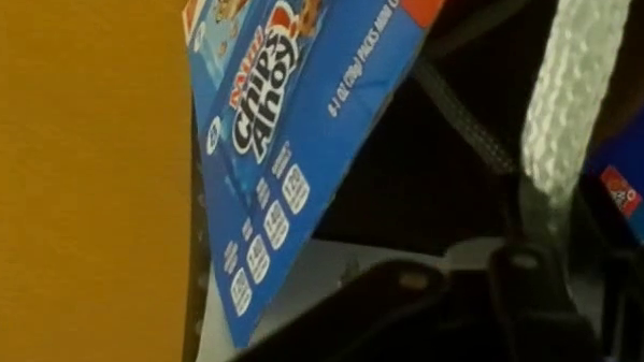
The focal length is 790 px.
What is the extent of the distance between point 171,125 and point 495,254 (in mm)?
361

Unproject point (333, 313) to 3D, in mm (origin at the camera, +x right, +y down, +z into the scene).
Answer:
(2, 19, 115)

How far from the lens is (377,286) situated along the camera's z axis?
120mm

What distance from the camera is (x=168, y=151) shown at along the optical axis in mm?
481

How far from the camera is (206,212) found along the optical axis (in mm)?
301

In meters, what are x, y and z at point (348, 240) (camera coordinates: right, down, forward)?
(0.011, 0.024, 0.325)

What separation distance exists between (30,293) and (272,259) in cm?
34.7

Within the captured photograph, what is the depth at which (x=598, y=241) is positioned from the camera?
5.53 inches

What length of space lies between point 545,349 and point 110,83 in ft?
1.260

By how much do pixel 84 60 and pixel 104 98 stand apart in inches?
1.05

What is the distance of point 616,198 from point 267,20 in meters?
0.165

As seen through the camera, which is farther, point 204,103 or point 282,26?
point 204,103

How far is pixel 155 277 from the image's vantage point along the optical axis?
54.9cm

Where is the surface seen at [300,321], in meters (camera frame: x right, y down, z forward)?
(-0.003, 0.020, 0.114)

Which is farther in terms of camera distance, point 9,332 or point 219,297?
point 9,332

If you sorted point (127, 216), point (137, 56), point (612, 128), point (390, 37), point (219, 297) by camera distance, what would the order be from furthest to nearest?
1. point (127, 216)
2. point (137, 56)
3. point (612, 128)
4. point (219, 297)
5. point (390, 37)

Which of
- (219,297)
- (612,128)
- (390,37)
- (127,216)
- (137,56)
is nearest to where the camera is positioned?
(390,37)

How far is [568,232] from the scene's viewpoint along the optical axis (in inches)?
6.12

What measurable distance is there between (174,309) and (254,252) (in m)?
0.335

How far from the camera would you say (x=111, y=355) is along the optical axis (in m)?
0.593

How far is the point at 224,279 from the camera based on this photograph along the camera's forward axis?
27.0 cm

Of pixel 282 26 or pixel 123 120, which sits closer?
pixel 282 26

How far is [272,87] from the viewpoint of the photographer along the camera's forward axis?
26.7 centimetres
